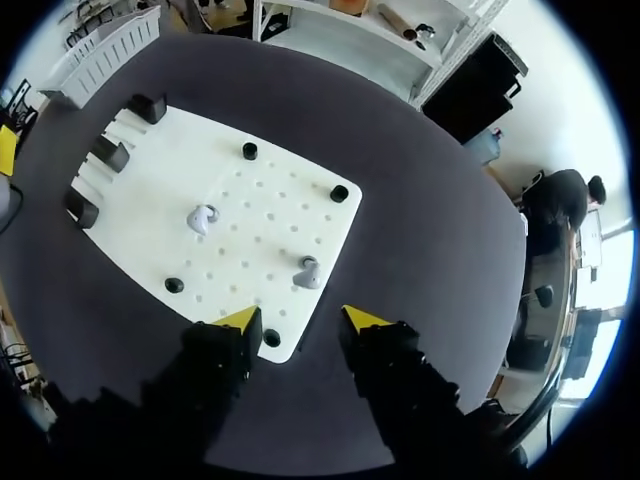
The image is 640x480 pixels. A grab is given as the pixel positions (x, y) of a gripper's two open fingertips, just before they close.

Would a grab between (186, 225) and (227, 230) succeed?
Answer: Yes

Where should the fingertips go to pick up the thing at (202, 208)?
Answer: [[184, 227], [229, 227]]

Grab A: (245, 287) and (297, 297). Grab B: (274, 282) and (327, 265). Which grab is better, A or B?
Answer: B

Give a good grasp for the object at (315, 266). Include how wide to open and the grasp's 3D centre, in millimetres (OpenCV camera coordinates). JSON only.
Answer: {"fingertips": [[300, 248], [301, 301]], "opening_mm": 38, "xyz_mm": [-5, 29, 147]}

